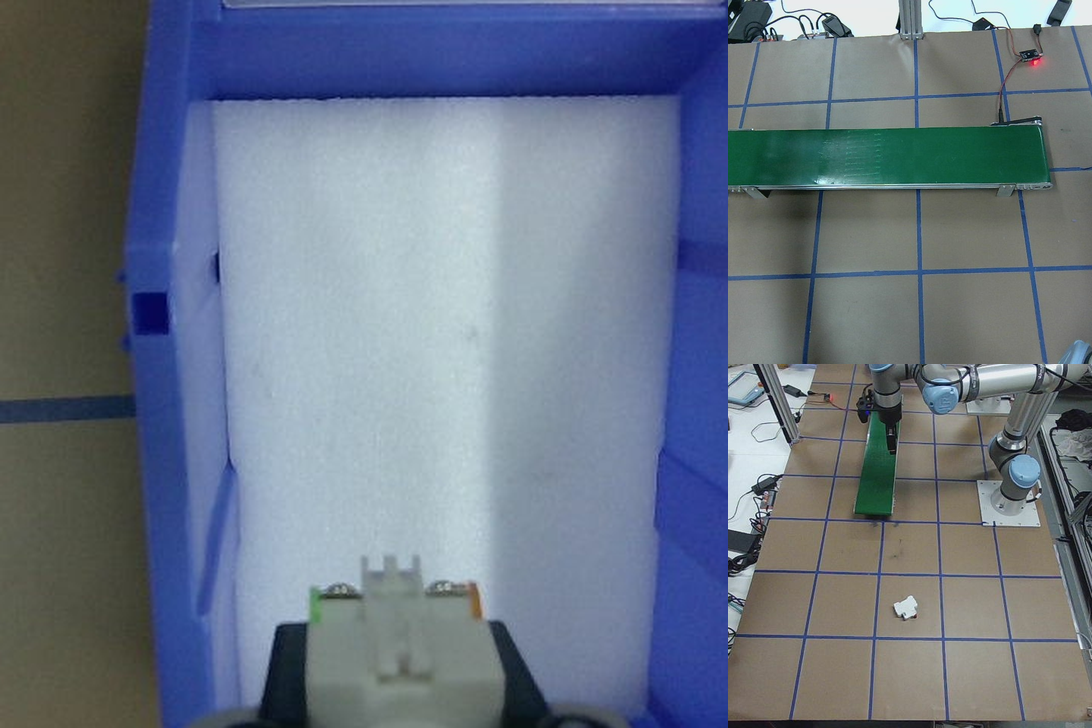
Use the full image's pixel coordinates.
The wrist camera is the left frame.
Operator: From this vantage point, how far off is the spot at (x=481, y=199)? Round it. Spell it out.
Robot: Twelve inches
Operator: From this vantage point, how far off is the spot at (x=210, y=143)? Round it. Spell it out.
Robot: Eleven inches
Operator: From this vantage point, how far off is the blue bin located at (x=170, y=295)? Round it. Spell it out.
Robot: Eight inches
Operator: From this vantage point, how far off is the spot at (x=427, y=313)? Round it. Spell it out.
Robot: Twelve inches
Operator: From this vantage point, how far off is the spot at (x=666, y=584)? Round it. Spell it out.
Robot: Thirteen inches
Operator: From this vantage point, how far off is the spot at (x=131, y=444)? Round it. Spell it out.
Robot: Thirteen inches
